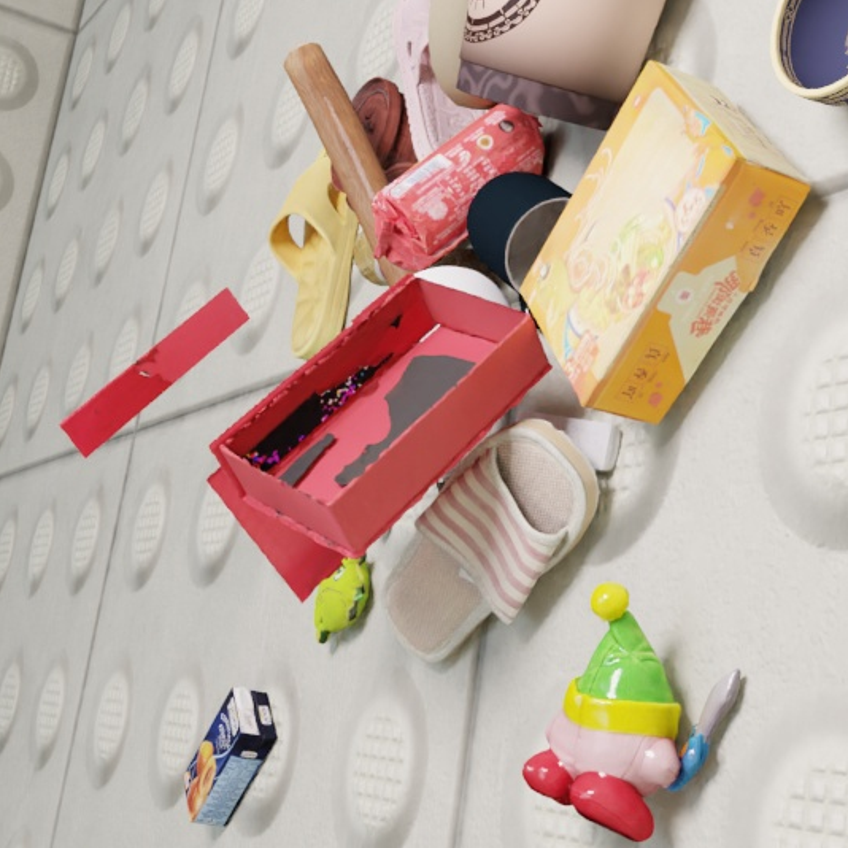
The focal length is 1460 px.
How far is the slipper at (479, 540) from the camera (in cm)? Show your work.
Edge pixels: (573, 441), (399, 638)
Actual size across the view ≈ 19.4 cm
Size in the image = √((573 - 399)² + (638 - 441)²) = 263 px
Distance = focal length · actual size / size in the image = 1460 · 19.4 / 263 = 107.7 cm
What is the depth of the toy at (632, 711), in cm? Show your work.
Edge pixels: (627, 590), (525, 782)
Actual size across the view ≈ 13.2 cm
Size in the image = √((627 - 525)² + (782 - 590)²) = 217 px
Distance = focal length · actual size / size in the image = 1460 · 13.2 / 217 = 88.8 cm
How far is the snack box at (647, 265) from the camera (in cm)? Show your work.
Edge pixels: (740, 110), (576, 398)
Actual size across the view ≈ 22.2 cm
Size in the image = √((740 - 576)² + (398 - 110)²) = 331 px
Distance = focal length · actual size / size in the image = 1460 · 22.2 / 331 = 97.9 cm
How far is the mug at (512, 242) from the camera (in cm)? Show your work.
Edge pixels: (545, 175), (490, 276)
Actual size across the view ≈ 9.0 cm
Size in the image = √((545 - 490)² + (276 - 175)²) = 115 px
Distance = focal length · actual size / size in the image = 1460 · 9.0 / 115 = 114.3 cm
